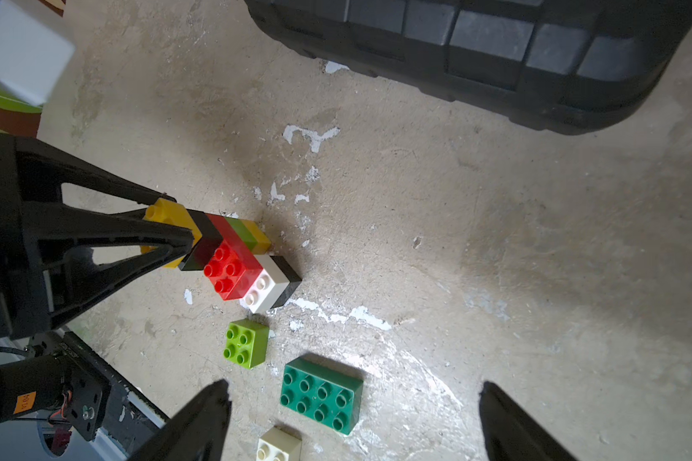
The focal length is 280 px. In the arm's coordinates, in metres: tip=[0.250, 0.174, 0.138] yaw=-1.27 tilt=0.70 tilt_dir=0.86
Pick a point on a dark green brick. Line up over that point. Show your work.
Dark green brick: pixel (321, 395)
Spot straight below the gripper: (420, 329)
Offset right in the image ≈ -0.073 m
Offset up in the image ≈ -0.049 m
Image right, in the arm's axes = (cos(yaw), sin(yaw)) = (cos(-1.27), sin(-1.27)) = (0.296, -0.955)
Image up, in the arm's axes = (-sin(yaw), cos(yaw)) = (0.955, 0.296)
Move = offset right × image right + offset up × image up = -0.073 × (0.296, -0.955) + (-0.049) × (0.955, 0.296) = (-0.068, 0.055) m
Goal = tip + move = (0.250, 0.174) + (-0.068, 0.055) = (0.182, 0.229) m
Length of the move = √((-0.068)² + 0.055²) = 0.087 m
Lined up before moving (within 0.02 m)? 0.087 ≥ 0.02, so no
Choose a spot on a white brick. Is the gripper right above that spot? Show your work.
White brick: pixel (278, 458)
Spot straight below the gripper: (420, 329)
Offset right in the image ≈ -0.112 m
Offset up in the image ≈ -0.101 m
Image right, in the arm's axes = (cos(yaw), sin(yaw)) = (cos(-1.27), sin(-1.27)) = (0.296, -0.955)
Image up, in the arm's axes = (-sin(yaw), cos(yaw)) = (0.955, 0.296)
Move = offset right × image right + offset up × image up = -0.112 × (0.296, -0.955) + (-0.101) × (0.955, 0.296) = (-0.130, 0.077) m
Goal = tip + move = (0.250, 0.174) + (-0.130, 0.077) = (0.120, 0.251) m
Length of the move = √((-0.130)² + 0.077²) = 0.151 m
Lined up (within 0.02 m)? 0.151 ≥ 0.02, so no
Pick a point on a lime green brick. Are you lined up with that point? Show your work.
Lime green brick: pixel (246, 342)
Spot straight below the gripper: (420, 329)
Offset right in the image ≈ -0.147 m
Offset up in the image ≈ -0.018 m
Image right, in the arm's axes = (cos(yaw), sin(yaw)) = (cos(-1.27), sin(-1.27)) = (0.296, -0.955)
Image up, in the arm's axes = (-sin(yaw), cos(yaw)) = (0.955, 0.296)
Move = offset right × image right + offset up × image up = -0.147 × (0.296, -0.955) + (-0.018) × (0.955, 0.296) = (-0.061, 0.135) m
Goal = tip + move = (0.250, 0.174) + (-0.061, 0.135) = (0.189, 0.309) m
Length of the move = √((-0.061)² + 0.135²) = 0.148 m
Lined up (within 0.02 m)? 0.148 ≥ 0.02, so no
